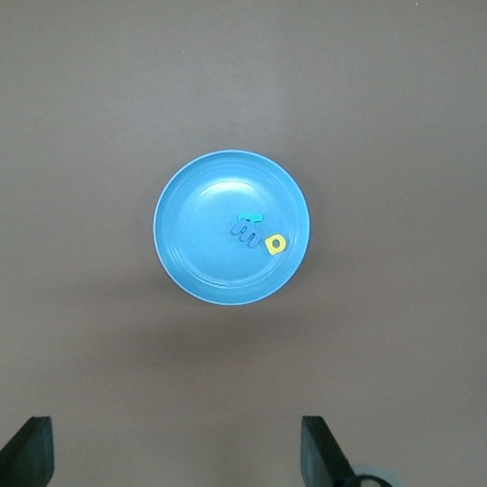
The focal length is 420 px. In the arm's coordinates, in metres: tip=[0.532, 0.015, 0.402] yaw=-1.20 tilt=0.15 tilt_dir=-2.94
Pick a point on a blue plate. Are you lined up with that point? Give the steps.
Blue plate: at (206, 234)
Where the gripper would land: (204, 243)
Gap right in the picture ≈ 0.003 m
Gap up in the picture ≈ 0.011 m
Picture right, in the arm's axes = (cos(yaw), sin(yaw)) = (cos(-1.20), sin(-1.20)) = (0.362, -0.932)
Picture up, in the arm's axes = (-sin(yaw), cos(yaw)) = (0.932, 0.362)
Move = gap right × picture right + gap up × picture up = 0.003 × (0.362, -0.932) + 0.011 × (0.932, 0.362) = (0.011, 0.001) m
Goal = tip + move = (0.532, 0.015) + (0.011, 0.001) = (0.543, 0.016) m
Distance to move = √(0.011² + 0.001²) = 0.011 m
Lined up (within 0.02 m)? 0.011 < 0.02, so yes
